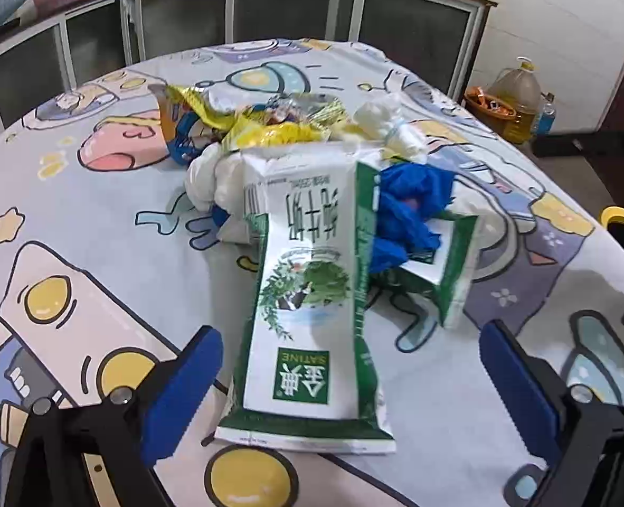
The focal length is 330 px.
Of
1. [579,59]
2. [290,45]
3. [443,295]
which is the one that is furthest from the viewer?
[579,59]

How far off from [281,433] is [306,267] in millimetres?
85

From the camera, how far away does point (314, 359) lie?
0.15 meters

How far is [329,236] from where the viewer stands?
0.16 meters

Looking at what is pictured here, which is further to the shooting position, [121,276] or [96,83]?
[96,83]

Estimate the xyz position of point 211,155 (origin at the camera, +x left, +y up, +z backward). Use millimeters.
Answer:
(78, 73, -231)

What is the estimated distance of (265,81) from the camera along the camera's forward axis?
0.44 m

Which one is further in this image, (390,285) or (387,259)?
(390,285)

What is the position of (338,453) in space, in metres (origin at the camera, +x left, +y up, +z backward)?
(-0.010, -0.100, -0.139)

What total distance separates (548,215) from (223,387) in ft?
1.12

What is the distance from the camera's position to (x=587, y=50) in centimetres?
111.3

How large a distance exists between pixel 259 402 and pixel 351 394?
0.04m

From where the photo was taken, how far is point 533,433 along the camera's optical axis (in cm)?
6.1

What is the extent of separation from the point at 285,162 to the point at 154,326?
5.14 inches

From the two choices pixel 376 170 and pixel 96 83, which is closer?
pixel 376 170

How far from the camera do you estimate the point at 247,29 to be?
118.0cm

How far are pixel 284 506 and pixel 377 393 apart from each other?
75 millimetres

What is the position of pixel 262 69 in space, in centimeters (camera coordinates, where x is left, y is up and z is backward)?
(8.9, 29.9, -47.2)

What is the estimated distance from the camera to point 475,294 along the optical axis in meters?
0.21

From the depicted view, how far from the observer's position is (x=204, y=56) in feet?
1.71

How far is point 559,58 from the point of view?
1.24 m

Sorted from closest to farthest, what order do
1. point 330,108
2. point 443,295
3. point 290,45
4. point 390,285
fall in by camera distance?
point 443,295
point 390,285
point 330,108
point 290,45

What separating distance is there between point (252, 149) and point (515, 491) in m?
0.26
